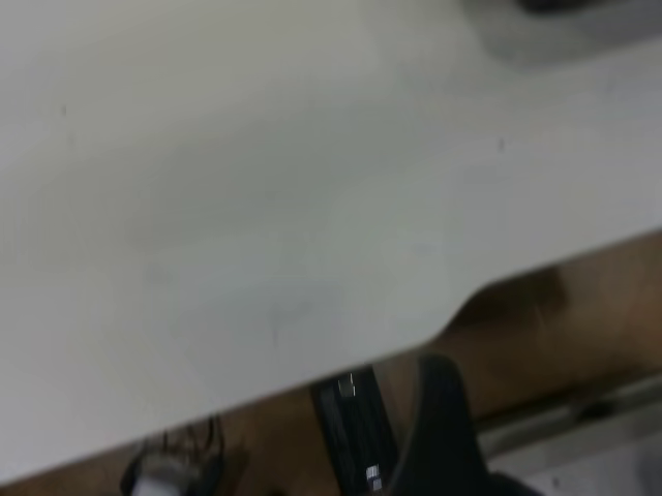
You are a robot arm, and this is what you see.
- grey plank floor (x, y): no grey plank floor visible
- pixel (93, 131) depth (from camera): 44 cm
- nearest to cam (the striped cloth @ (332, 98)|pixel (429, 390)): not in this picture
- brown floor (x, y): (579, 331)
- camera range to pixel (256, 235): 43 cm
